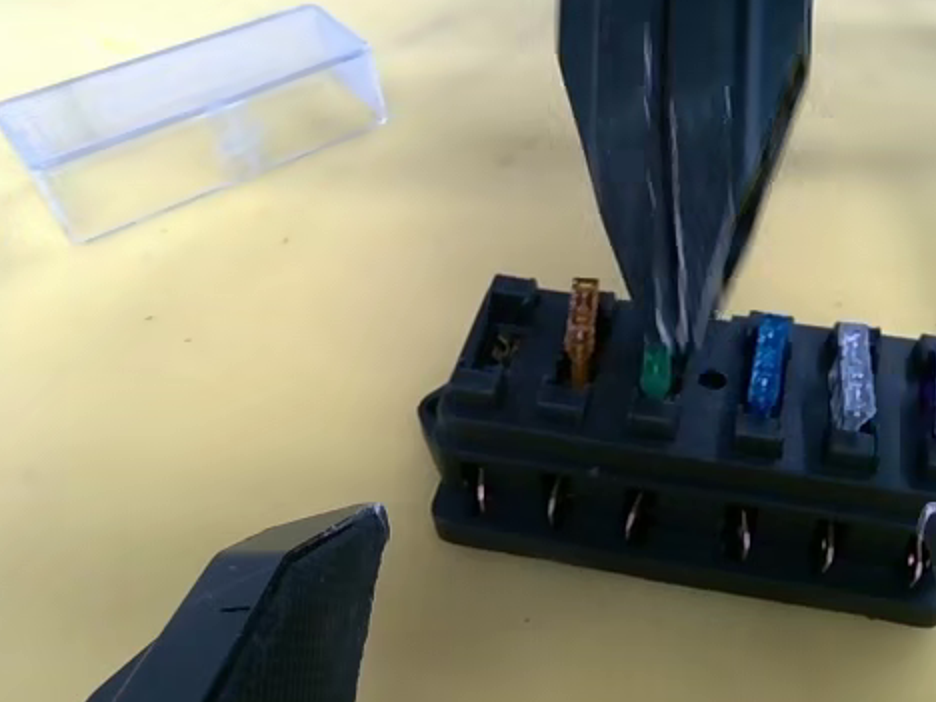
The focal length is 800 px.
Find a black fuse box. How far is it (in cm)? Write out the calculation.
Location: (697, 491)
Edges: (690, 585), (737, 319)
Apparent span = sqrt((737 - 690)^2 + (585 - 319)^2) = 270 px
Physical span: about 4.9 cm
Distance from the camera = focal length * physical span / apparent span = 800 * 4.9 / 270 = 14.5 cm
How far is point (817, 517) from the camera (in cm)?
13.2
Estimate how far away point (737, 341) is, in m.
0.143
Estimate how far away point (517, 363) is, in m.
0.142
